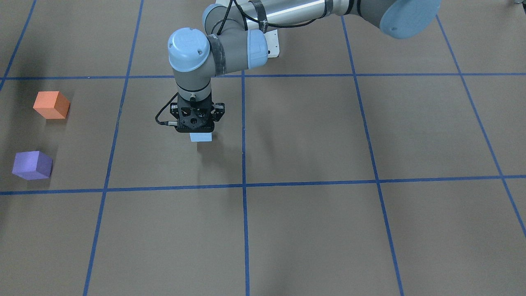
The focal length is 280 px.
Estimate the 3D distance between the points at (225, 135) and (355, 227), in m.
0.475
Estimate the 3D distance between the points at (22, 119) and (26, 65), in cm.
21.5
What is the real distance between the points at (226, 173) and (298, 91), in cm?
38.0
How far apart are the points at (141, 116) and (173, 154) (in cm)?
17.4
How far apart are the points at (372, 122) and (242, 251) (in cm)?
58.4
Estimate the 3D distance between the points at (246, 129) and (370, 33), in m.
0.649
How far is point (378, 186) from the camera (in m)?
0.853
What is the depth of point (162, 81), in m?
0.971
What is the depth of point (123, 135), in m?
0.882
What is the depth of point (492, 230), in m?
0.813
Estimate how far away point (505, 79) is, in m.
1.059
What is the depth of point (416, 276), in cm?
75.3
